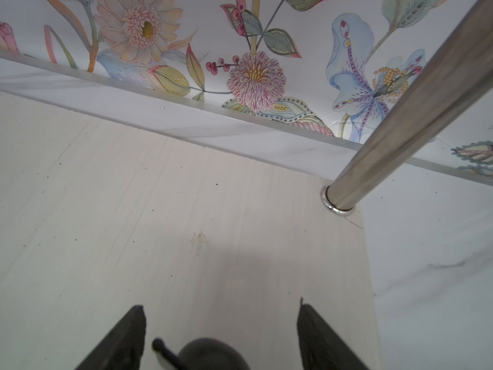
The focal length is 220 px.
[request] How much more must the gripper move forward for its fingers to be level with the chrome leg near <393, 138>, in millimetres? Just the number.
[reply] 77
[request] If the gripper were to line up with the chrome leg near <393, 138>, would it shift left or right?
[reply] right
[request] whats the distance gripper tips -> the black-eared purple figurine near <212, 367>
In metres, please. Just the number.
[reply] 0.016
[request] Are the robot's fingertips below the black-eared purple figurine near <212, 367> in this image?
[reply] no
